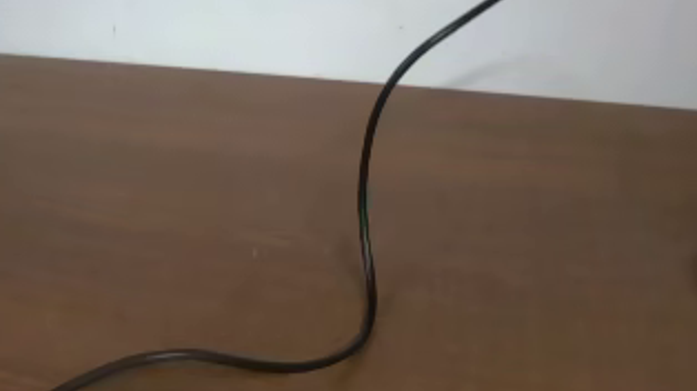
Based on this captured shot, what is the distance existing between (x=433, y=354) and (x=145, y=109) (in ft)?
1.13

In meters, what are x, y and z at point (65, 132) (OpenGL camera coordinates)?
(-0.222, 0.050, -0.545)

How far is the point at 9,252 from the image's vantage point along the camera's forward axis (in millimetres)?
409

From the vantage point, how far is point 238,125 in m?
0.56

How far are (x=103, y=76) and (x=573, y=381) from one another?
0.49 m

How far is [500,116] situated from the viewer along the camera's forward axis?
0.59 m

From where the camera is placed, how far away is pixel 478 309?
0.38 m

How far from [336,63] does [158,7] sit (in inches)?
6.70

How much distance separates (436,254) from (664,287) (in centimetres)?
12.1

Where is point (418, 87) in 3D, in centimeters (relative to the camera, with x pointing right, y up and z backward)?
(5.9, 9.4, -63.2)

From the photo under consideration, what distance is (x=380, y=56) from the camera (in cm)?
62.8

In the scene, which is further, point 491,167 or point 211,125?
point 211,125

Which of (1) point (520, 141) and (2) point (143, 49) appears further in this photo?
(2) point (143, 49)

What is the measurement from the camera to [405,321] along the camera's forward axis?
37.2cm

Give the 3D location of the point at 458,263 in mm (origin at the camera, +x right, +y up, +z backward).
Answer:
(61, -38, -416)

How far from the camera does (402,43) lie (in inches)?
24.39

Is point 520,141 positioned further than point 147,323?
Yes

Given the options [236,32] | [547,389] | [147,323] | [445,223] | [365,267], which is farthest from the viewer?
[236,32]

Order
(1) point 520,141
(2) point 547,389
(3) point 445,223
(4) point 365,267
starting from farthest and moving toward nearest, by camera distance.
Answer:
1. (1) point 520,141
2. (3) point 445,223
3. (4) point 365,267
4. (2) point 547,389

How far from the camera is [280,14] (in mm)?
622

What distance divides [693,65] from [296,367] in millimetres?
431

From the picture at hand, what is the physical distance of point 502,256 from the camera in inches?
16.69

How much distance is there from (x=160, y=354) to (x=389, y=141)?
26.5cm
